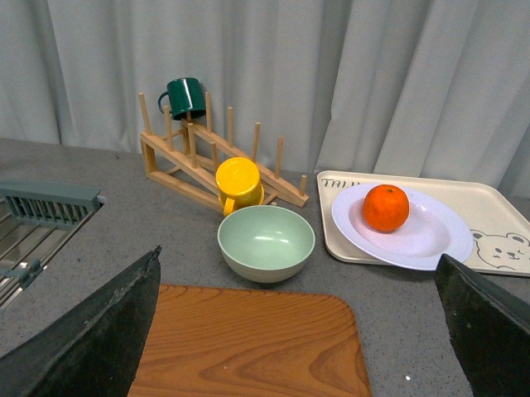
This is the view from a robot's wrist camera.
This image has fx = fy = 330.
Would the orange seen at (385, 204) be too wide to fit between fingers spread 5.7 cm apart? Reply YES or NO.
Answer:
YES.
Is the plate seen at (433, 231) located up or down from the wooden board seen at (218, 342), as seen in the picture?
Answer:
Up.
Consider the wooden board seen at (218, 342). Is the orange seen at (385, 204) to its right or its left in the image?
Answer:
Right.
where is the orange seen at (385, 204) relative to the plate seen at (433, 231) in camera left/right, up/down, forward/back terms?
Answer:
10.5 cm to the left; 4.8 cm up; 5.2 cm back.
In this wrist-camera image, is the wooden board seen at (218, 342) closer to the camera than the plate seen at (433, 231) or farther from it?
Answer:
Closer.
